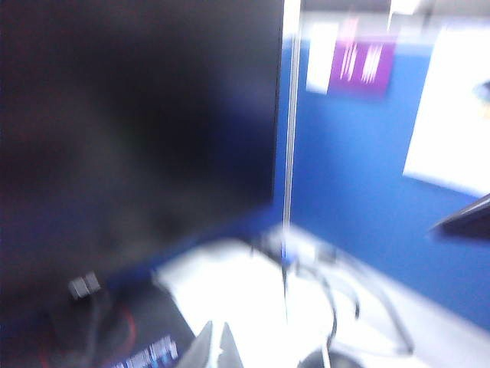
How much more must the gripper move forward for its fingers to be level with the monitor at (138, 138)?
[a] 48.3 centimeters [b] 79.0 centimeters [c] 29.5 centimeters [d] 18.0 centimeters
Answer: c
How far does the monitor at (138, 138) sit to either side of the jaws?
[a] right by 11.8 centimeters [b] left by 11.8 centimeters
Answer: b
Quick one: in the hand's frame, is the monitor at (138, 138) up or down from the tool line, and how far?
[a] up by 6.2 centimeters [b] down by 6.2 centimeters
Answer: b
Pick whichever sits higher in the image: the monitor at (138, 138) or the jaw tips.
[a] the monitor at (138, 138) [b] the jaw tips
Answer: a
